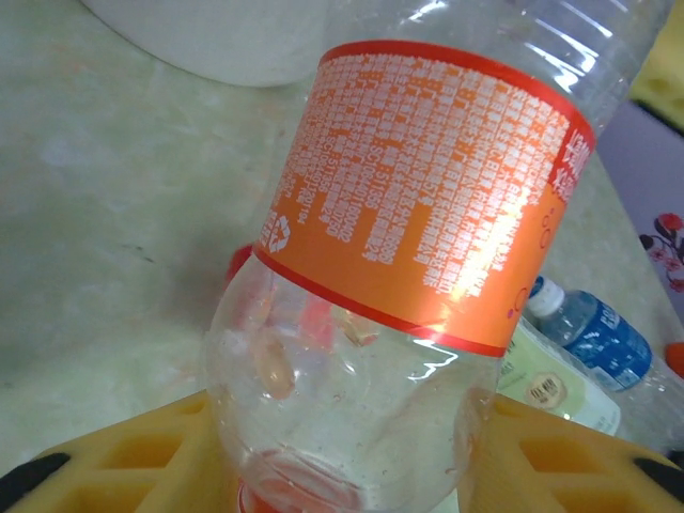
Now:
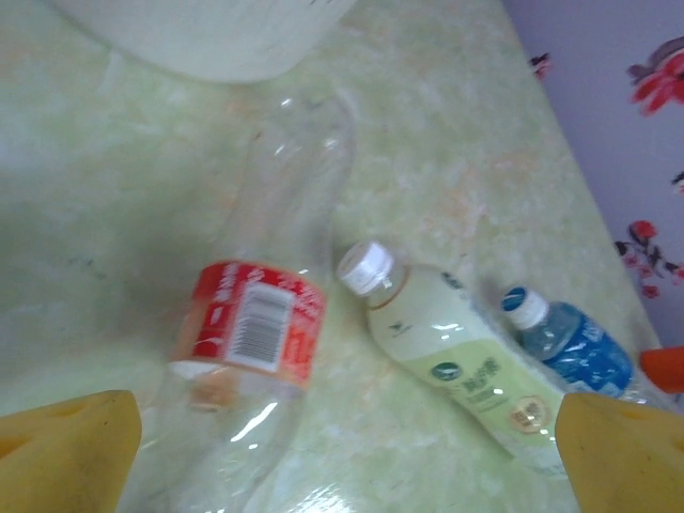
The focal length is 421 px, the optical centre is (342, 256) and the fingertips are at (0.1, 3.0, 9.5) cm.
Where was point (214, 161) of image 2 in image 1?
[246, 158]
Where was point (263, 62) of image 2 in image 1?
[288, 67]
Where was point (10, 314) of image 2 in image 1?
[77, 291]
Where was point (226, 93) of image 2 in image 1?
[255, 96]
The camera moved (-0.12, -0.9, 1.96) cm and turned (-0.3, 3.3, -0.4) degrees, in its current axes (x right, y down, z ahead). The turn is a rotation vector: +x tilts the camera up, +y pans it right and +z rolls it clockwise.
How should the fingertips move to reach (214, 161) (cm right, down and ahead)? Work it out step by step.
In image 1: (246, 158)
Lens distortion: small
Corrected for the turn = (246, 158) rotated by (0.3, -3.3, 0.4) degrees = (221, 153)
Disparity in y = 153 - 161 = -8 px, too small to triangulate
Estimated depth ≈ 24.6 cm
Right of the camera = (x - centre x) × depth / focal length = (214 - 342) × 24.6 / 421 = -7.5 cm
Down from the camera = (y - centre y) × depth / focal length = (161 - 256) × 24.6 / 421 = -5.6 cm
Offset = (right, down, depth) - fingertips = (-7.5, -5.6, 24.6) - (0.1, 3.0, 9.5) = (-7.6, -8.6, 15.1) cm
Would closing now pinch that exact spot? no
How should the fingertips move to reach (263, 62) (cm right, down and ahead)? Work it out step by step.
In image 1: (288, 67)
Lens distortion: small
Corrected for the turn = (288, 67) rotated by (0.3, -3.3, 0.4) degrees = (264, 62)
Disparity in x = 264 - 263 = 1 px, too small to triangulate
Estimated depth ≈ 25.8 cm
Right of the camera = (x - centre x) × depth / focal length = (263 - 342) × 25.8 / 421 = -4.8 cm
Down from the camera = (y - centre y) × depth / focal length = (62 - 256) × 25.8 / 421 = -11.9 cm
Offset = (right, down, depth) - fingertips = (-4.8, -11.9, 25.8) - (0.1, 3.0, 9.5) = (-4.9, -14.9, 16.3) cm
Would closing now pinch that exact spot? no
